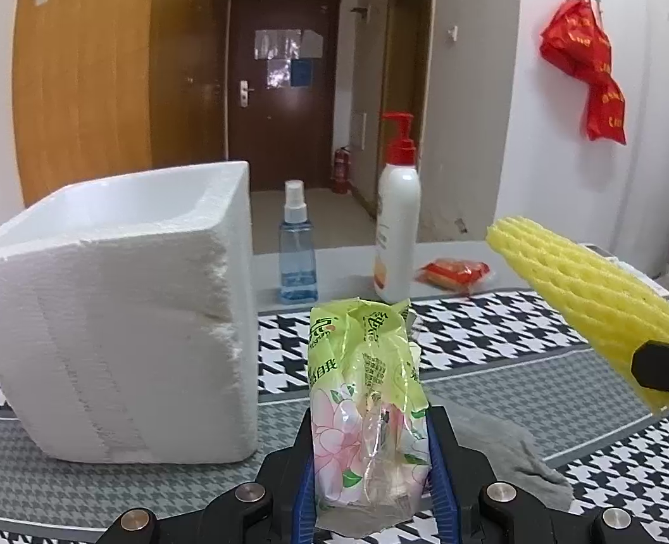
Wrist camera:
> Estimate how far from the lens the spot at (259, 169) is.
roughly 3.769 metres
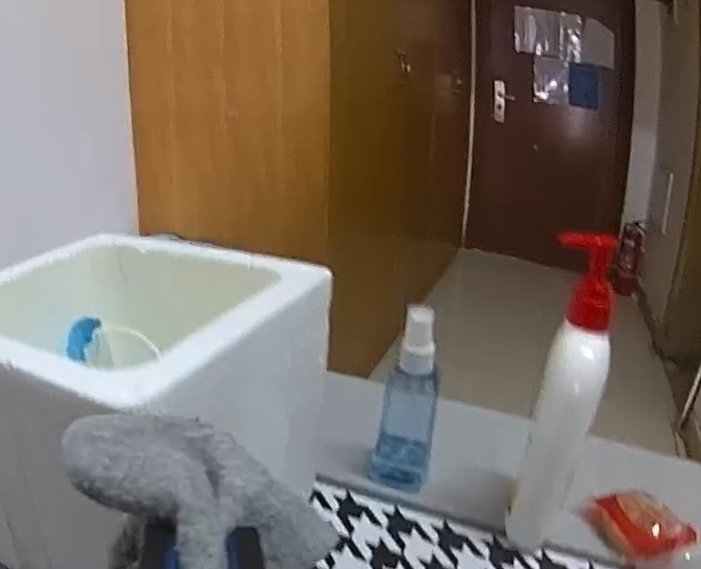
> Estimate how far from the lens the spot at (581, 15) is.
roughly 3.215 metres
